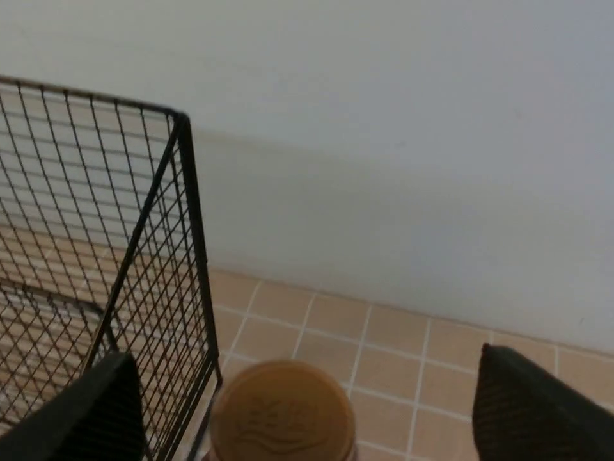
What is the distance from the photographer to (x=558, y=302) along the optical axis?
428 millimetres

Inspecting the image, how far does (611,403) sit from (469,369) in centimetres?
9.8

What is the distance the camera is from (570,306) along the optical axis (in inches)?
16.85

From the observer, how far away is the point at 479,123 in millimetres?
340

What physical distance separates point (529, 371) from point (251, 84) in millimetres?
294

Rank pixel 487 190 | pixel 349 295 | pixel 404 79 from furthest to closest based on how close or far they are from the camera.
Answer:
pixel 349 295
pixel 487 190
pixel 404 79

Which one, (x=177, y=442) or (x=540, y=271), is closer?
(x=177, y=442)

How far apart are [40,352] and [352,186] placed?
26.5cm

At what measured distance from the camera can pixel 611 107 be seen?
314 millimetres

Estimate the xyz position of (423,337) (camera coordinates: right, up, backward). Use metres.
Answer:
(0.091, -0.083, -0.455)

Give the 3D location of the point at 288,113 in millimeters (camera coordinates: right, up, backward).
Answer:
(-12, 75, -370)

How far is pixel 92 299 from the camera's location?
0.473 meters

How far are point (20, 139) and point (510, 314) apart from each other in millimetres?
404

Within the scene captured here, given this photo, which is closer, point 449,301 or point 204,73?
point 204,73

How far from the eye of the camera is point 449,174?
371mm

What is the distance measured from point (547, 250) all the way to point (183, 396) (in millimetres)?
258

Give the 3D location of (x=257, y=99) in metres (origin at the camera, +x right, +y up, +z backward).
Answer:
(-0.032, 0.083, -0.369)

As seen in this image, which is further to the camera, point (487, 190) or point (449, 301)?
point (449, 301)

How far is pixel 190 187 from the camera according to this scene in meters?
0.285

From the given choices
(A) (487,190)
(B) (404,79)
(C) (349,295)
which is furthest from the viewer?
(C) (349,295)

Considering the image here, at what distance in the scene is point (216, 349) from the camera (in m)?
0.403

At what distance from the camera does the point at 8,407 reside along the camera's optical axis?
0.399 metres

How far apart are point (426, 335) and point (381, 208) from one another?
0.116m
